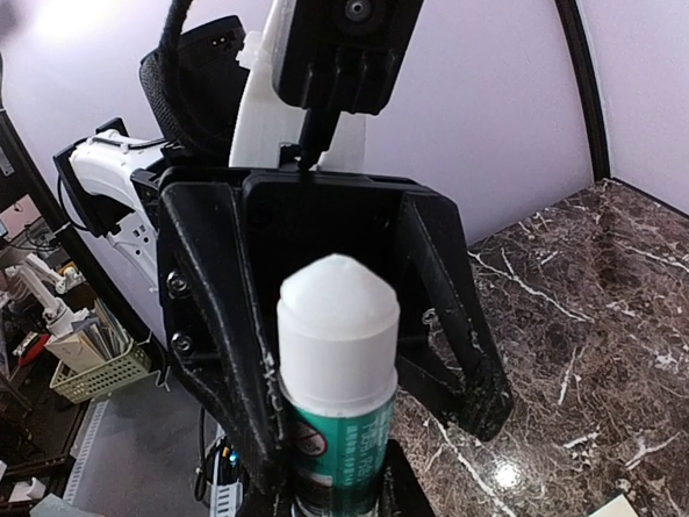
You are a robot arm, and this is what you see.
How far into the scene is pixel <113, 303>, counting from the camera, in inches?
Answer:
27.0
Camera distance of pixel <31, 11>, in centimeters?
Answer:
42.9
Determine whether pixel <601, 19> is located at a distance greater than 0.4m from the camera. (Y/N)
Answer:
Y.
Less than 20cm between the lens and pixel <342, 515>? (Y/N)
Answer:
Y.
